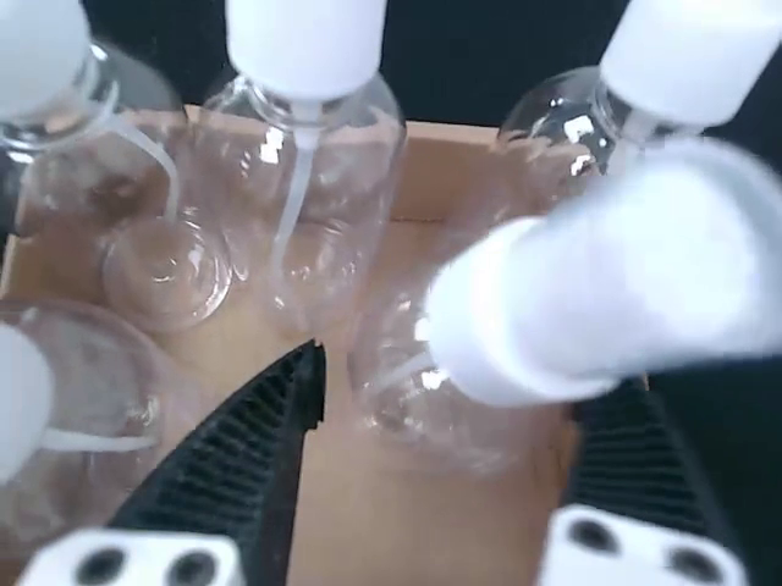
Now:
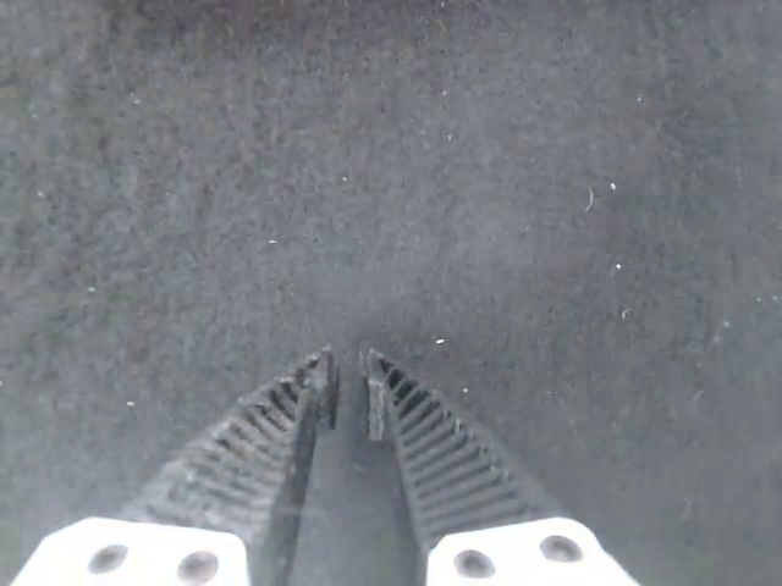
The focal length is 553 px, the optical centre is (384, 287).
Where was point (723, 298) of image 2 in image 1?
out of view
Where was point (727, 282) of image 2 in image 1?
out of view
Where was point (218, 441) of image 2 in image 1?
moved
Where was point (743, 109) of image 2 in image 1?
out of view
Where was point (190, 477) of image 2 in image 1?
moved
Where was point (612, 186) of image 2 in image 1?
out of view
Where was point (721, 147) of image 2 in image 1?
out of view
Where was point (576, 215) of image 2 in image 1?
out of view
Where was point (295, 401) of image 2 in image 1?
moved
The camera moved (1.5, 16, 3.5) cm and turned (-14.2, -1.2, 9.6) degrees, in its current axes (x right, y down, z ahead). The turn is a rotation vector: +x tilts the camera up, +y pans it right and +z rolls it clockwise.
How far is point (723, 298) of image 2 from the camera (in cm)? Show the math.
In image 1: out of view, so can't triangulate
Depth by eye: about 14.2 cm
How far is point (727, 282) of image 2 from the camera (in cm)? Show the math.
In image 1: out of view, so can't triangulate
Depth by eye: about 14.3 cm
